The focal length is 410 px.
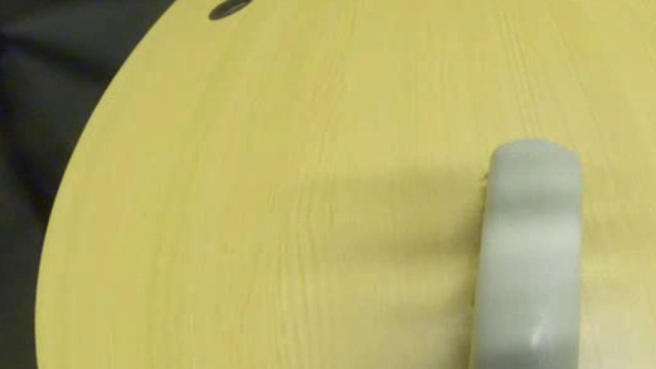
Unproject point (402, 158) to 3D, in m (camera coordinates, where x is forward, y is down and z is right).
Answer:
(0.193, -0.014, 0.036)

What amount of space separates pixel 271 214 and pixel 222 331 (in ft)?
0.23

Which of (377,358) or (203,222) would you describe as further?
(203,222)

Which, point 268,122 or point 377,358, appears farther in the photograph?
point 268,122

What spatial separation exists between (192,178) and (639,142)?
0.827ft

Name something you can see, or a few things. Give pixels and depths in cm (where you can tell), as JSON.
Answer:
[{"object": "wooden worktop", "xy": [280, 210], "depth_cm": 20.4}, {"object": "broom", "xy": [525, 299]}]

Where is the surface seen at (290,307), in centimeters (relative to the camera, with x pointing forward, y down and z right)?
(17.7, 6.1, -2.1)

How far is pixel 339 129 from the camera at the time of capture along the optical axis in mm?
217

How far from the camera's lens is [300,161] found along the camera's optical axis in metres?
0.21

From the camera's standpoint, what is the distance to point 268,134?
234 millimetres

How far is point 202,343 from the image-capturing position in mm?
189

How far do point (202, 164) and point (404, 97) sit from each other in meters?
0.13

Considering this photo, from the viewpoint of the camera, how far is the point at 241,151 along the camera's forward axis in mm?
235

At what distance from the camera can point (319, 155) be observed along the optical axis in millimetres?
212

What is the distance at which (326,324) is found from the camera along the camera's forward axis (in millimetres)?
167

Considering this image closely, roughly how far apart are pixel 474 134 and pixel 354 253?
0.09 metres

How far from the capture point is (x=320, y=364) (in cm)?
16.0
